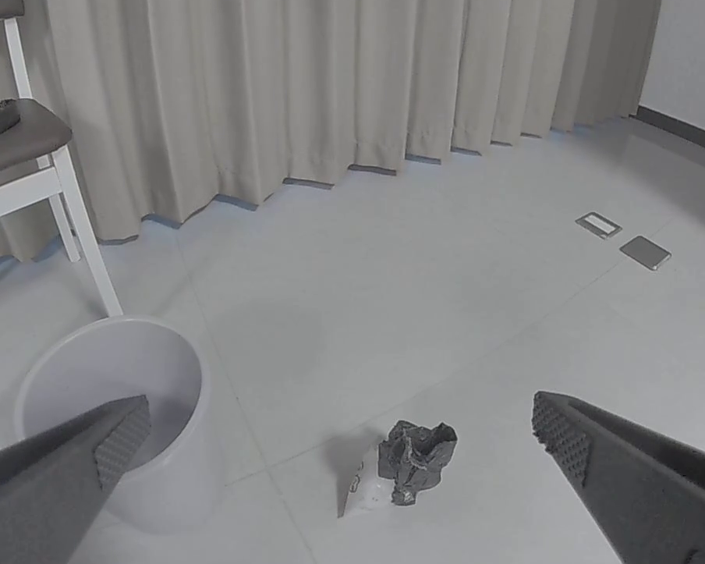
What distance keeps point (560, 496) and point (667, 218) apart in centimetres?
110.2

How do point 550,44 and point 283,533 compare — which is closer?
point 283,533

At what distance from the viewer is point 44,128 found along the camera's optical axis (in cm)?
45.1

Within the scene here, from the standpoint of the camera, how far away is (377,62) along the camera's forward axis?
3.529 feet

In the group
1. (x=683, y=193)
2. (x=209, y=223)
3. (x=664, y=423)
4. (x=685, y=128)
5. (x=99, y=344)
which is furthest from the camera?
(x=685, y=128)

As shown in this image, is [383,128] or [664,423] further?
[383,128]

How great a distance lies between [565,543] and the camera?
50.2 cm

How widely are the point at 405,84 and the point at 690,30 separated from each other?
1913mm

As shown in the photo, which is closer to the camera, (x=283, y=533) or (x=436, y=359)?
(x=283, y=533)

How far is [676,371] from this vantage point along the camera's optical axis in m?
0.709

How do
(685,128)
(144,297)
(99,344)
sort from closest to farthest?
(99,344)
(144,297)
(685,128)

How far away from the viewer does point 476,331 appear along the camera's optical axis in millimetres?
811

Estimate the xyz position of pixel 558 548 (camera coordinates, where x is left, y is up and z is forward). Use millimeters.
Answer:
(-288, -386, 498)

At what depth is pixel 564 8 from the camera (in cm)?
125.6

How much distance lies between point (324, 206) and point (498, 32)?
85.3 cm

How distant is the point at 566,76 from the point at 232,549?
2.003 m

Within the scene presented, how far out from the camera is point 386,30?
39.91 inches

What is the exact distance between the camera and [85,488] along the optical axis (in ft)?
0.224

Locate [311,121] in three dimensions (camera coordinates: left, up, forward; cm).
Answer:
(11.9, 46.5, 110.4)

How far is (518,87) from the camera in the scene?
1.384 meters

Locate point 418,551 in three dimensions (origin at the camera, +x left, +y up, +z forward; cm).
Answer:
(-9.0, -37.0, 50.8)

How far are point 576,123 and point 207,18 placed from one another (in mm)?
1864

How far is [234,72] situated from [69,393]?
77.8cm
